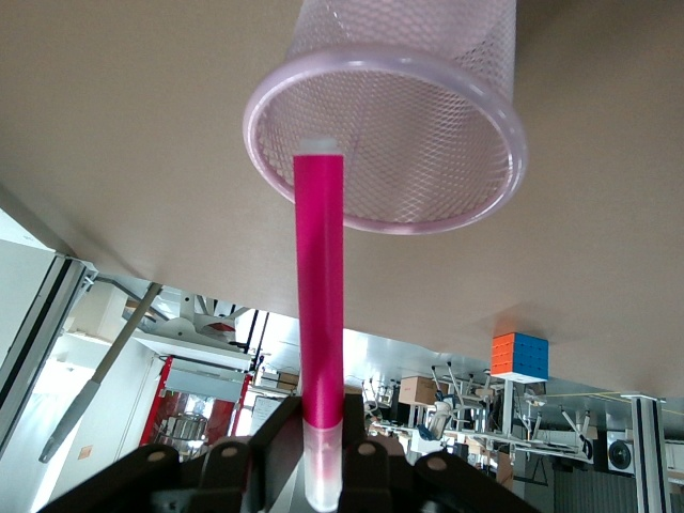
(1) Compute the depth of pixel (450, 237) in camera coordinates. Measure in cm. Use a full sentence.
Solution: Pixel (450, 237) is at a depth of 37.9 centimeters.
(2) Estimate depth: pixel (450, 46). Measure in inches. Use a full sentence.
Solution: The estimated depth of pixel (450, 46) from the camera is 4.7 inches.
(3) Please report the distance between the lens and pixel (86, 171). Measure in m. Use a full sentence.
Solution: The distance between the lens and pixel (86, 171) is 0.380 meters.
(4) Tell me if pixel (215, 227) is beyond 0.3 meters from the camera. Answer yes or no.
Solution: Yes
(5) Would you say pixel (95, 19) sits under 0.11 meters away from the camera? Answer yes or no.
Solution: No
